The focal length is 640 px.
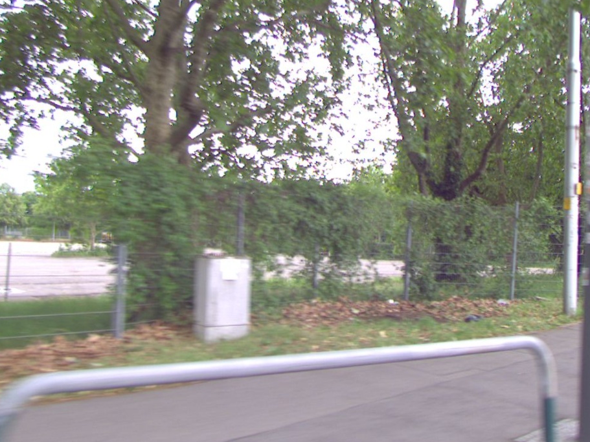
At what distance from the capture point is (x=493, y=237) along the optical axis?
13622mm

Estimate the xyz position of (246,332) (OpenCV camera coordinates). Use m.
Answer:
(-0.60, 1.33, 7.92)

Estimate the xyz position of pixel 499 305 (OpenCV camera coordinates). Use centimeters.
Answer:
(411, 165, 1286)

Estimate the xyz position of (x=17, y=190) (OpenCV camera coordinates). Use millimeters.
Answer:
(-2781, -289, 6488)

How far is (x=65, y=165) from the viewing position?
6.80 m

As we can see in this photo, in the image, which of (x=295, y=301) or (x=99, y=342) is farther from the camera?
(x=295, y=301)

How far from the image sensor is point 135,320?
7.67m

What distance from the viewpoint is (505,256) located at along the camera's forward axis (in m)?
13.7

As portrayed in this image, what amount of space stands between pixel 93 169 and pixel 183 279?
1.88m

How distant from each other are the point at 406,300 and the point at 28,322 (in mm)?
7845

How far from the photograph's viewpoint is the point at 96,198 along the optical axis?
7.05 metres

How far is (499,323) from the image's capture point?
9642mm

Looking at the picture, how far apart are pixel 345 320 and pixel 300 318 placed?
0.87 metres

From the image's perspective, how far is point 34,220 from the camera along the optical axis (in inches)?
261

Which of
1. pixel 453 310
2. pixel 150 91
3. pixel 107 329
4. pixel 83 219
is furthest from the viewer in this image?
pixel 453 310

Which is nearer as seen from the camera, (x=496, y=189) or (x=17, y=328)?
(x=17, y=328)

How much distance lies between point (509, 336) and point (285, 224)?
4007 mm

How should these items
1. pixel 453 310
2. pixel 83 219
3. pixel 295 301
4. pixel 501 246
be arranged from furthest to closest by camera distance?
pixel 501 246
pixel 453 310
pixel 295 301
pixel 83 219

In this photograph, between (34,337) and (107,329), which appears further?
(107,329)

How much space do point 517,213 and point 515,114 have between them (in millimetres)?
3027

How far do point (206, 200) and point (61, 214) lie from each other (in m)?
2.37

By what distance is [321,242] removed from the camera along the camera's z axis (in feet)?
38.6

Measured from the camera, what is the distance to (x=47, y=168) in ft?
22.1
